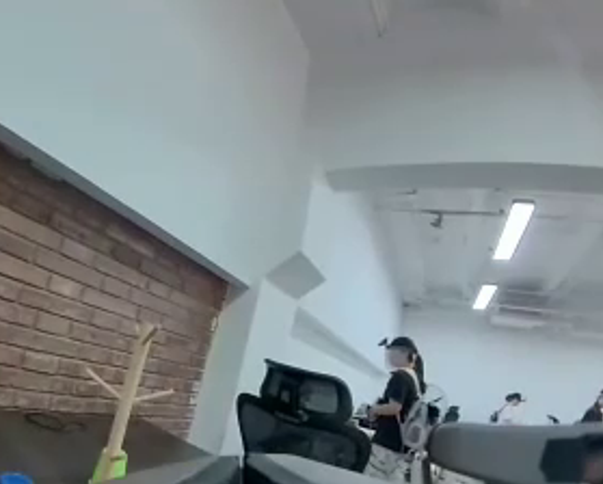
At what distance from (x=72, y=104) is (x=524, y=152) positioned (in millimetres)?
1773

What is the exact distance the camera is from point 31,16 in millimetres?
574

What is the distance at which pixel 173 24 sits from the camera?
103.6 cm

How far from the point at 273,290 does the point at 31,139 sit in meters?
1.21

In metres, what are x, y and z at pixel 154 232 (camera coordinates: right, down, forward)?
(-0.499, -0.043, 1.044)

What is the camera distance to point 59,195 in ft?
2.61

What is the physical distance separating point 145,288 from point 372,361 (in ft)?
11.75

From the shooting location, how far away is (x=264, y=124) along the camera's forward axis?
1.61 meters

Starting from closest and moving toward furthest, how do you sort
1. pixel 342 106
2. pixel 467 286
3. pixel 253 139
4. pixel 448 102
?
pixel 253 139 → pixel 448 102 → pixel 342 106 → pixel 467 286

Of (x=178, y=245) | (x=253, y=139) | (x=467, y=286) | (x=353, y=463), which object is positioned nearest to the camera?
(x=353, y=463)

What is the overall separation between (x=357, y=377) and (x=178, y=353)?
3410 mm

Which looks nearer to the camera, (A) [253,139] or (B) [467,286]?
(A) [253,139]

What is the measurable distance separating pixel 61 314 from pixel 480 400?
6243mm

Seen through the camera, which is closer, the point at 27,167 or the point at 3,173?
the point at 3,173

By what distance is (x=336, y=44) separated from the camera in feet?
7.02

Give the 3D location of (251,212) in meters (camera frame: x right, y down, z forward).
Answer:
(-0.226, -0.138, 1.500)

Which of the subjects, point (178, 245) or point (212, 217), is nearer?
point (178, 245)

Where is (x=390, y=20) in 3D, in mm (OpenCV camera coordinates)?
(646, -1517, 2090)

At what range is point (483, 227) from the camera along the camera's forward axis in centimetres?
370.6

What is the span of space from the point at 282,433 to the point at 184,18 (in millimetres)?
1549

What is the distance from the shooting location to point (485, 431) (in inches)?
4.68

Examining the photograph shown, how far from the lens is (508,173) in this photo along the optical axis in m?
1.50

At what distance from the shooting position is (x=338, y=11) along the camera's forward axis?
1.92 meters
